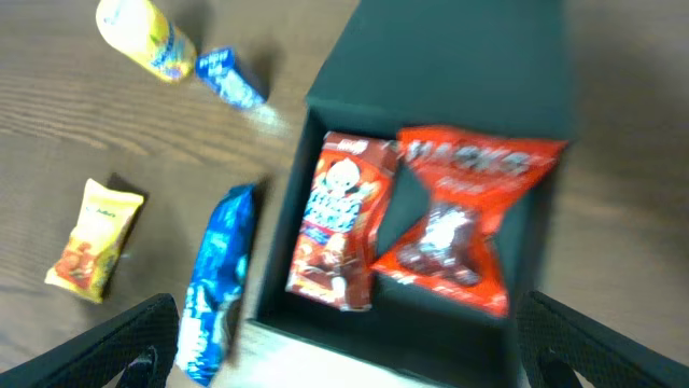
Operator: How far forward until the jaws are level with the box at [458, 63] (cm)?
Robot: approx. 26.3 centimeters
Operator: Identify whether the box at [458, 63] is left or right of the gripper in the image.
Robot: right
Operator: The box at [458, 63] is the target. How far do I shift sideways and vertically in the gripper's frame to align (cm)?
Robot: right: 10.4 centimeters and up: 4.7 centimeters
